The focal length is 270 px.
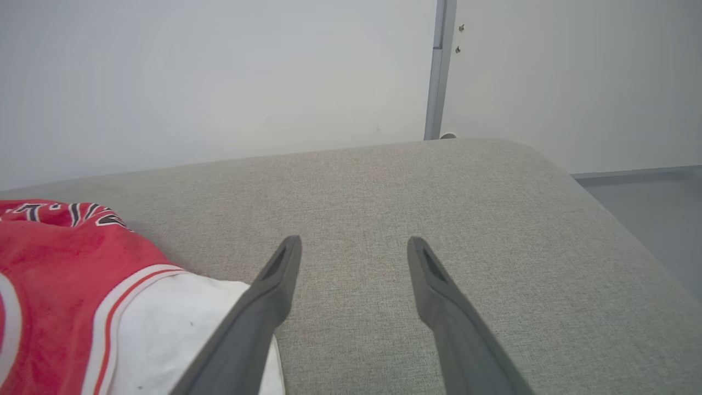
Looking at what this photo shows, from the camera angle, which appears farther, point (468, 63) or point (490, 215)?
point (468, 63)

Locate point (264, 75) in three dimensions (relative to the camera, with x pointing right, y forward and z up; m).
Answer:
(-0.158, 0.492, 0.218)

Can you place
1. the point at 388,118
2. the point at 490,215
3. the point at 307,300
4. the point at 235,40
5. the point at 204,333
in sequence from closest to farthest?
1. the point at 204,333
2. the point at 307,300
3. the point at 490,215
4. the point at 235,40
5. the point at 388,118

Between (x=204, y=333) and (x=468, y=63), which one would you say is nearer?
(x=204, y=333)

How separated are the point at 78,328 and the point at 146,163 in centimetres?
50.5

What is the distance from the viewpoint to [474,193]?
1.021ft

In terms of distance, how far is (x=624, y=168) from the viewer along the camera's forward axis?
771 mm

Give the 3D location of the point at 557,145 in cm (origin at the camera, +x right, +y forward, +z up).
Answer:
(54.2, 70.8, 13.2)

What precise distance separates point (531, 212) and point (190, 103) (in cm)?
57.4

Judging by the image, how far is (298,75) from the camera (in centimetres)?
49.7

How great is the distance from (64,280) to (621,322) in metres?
0.414

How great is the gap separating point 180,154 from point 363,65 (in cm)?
41.8

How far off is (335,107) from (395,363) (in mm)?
463

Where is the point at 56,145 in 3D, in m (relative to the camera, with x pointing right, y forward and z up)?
(-0.602, 0.531, 0.103)

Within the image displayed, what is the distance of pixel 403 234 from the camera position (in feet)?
0.872

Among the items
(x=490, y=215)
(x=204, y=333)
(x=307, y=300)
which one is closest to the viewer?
(x=204, y=333)

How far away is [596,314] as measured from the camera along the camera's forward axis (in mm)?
199

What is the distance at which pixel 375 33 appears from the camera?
0.468 metres

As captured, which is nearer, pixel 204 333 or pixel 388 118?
pixel 204 333

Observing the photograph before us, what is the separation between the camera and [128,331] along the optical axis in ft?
0.556

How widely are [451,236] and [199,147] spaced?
531 millimetres

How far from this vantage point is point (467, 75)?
0.586m

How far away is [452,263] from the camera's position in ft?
0.784
